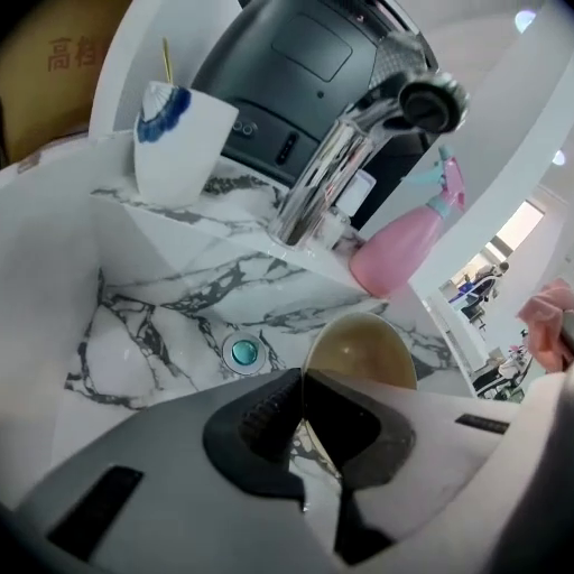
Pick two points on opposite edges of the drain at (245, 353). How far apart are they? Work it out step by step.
Physical size ~ 5.8 cm
Opposite edges: (222, 353), (265, 353)
Size in pixels = 265 - 222 = 43 px
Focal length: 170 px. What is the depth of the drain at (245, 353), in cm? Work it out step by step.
Depth = focal length * physical size / size in pixels = 170 * 5.8 / 43 = 22.9 cm
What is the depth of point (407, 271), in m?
0.207
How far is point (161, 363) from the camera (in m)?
0.148
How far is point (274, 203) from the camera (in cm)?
19.4
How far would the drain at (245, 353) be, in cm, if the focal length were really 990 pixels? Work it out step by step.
Depth = focal length * physical size / size in pixels = 990 * 5.8 / 43 = 133.5 cm
